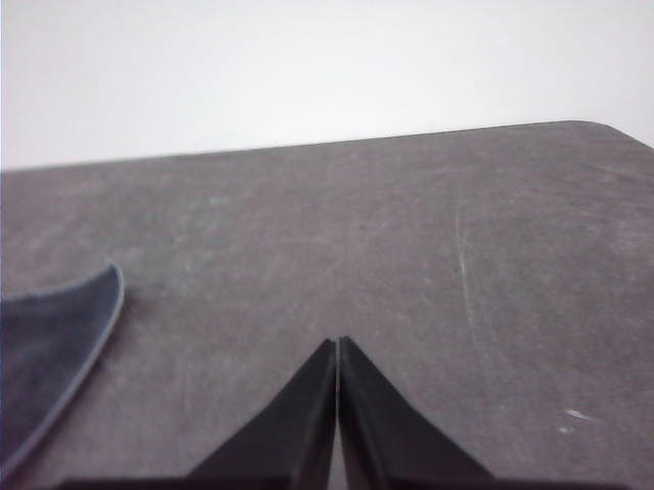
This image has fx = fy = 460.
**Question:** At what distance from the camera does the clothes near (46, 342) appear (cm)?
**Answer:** About 34.6 centimetres from the camera.

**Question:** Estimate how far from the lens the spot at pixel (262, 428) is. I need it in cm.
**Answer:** It's about 8.0 centimetres away.

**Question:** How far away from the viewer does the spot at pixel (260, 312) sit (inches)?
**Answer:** That's 14.0 inches.

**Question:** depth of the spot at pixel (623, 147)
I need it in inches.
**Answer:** The depth is 23.5 inches.

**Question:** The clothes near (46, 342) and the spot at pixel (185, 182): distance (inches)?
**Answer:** It's about 12.2 inches.

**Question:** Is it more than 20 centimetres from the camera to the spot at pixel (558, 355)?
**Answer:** Yes

